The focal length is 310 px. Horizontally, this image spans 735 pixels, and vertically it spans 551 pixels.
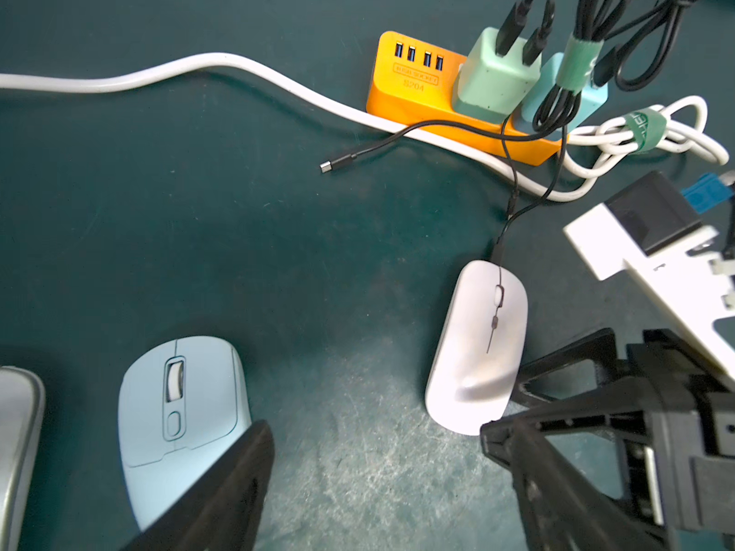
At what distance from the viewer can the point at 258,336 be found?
0.664 feet

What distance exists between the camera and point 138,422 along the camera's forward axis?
16.3 cm

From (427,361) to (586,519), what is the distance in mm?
156

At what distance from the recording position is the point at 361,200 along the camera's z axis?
0.226 m

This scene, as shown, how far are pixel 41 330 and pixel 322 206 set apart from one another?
171 mm

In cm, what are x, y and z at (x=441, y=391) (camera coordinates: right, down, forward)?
(4.8, 7.0, 19.8)

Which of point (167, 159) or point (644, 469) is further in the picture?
point (167, 159)

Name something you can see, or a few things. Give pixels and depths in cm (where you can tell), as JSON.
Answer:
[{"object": "thin black cable", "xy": [515, 191]}, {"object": "white wireless mouse", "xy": [478, 343], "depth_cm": 19.9}, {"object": "light blue mouse", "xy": [178, 415], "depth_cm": 16.3}, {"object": "orange power strip", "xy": [413, 101], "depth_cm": 21.1}]

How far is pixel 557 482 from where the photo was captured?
6.9 cm

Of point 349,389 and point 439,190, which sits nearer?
point 349,389

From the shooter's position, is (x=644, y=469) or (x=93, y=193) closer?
(x=644, y=469)

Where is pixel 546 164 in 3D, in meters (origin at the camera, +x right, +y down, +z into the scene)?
(0.157, -0.091, 0.256)

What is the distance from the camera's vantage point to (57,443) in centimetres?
18.1

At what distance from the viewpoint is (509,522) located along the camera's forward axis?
20.5 centimetres

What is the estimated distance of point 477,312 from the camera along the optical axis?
0.203 metres

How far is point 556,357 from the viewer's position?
190mm

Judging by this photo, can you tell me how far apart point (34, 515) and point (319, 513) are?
0.144 m

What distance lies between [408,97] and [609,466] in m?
0.294
